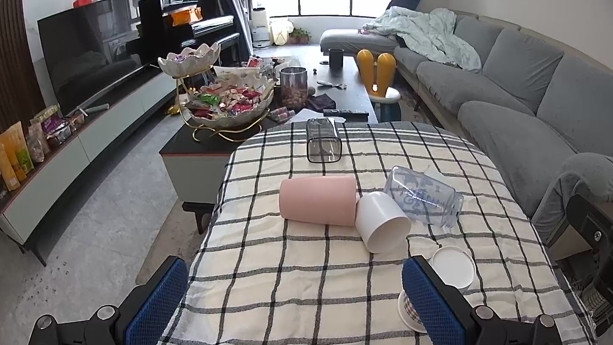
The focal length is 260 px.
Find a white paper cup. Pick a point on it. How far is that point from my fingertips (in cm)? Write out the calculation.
Where the fingertips would meet: at (294, 252), depth ≈ 13.1 cm
White paper cup: at (383, 226), depth ≈ 30.2 cm
Ahead = object depth − fingertip depth = 30.2 − 13.1 = 17.1 cm
Right of the fingertips ≈ 10.9 cm
Down from the fingertips ≈ 1.6 cm
Total distance = √(ahead² + right² + down²) = √(17.1² + 10.9² + 1.6²) = 20.3 cm
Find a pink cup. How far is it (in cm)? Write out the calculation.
Position in the image: (313, 199)
Edge pixels: (279, 200), (356, 200)
Apparent size = 356 − 279 = 77 px
Physical size ≈ 10.5 cm
Distance from the camera = focal length × physical size / apparent size = 260 × 10.5 / 77 = 35.5 cm
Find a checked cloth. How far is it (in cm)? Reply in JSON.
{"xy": [287, 342], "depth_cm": 24.7}
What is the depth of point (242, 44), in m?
2.955
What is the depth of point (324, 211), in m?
0.347
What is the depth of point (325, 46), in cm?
231.6
